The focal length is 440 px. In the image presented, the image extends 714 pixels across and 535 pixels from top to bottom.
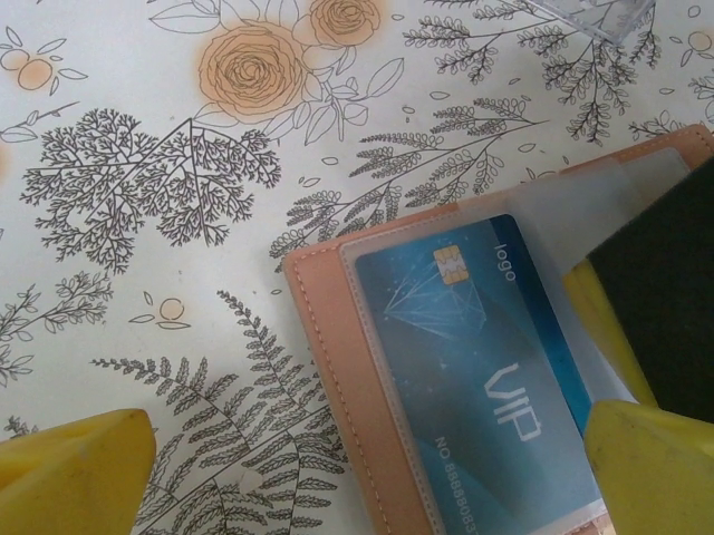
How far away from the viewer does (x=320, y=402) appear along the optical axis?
0.439 feet

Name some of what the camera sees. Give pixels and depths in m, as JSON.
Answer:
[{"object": "inserted card", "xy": [480, 358], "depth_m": 0.126}]

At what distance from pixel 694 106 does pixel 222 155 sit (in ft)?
0.575

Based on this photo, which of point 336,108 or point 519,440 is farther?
point 336,108

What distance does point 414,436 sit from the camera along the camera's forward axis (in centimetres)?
12.1

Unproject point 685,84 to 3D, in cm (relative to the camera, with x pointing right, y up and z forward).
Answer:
(12.4, 7.0, 16.4)

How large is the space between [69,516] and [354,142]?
12.8cm

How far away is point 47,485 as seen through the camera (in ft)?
0.216

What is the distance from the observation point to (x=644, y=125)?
0.523ft

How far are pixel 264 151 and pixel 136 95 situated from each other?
5.2cm

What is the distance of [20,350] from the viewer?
134mm

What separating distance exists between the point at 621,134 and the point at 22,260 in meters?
0.212

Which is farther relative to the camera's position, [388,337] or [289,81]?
[289,81]

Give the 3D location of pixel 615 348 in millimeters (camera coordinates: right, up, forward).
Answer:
(53, -17, 90)

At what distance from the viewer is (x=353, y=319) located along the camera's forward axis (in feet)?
0.419

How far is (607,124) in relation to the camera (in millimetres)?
159

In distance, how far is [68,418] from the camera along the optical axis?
0.130 meters
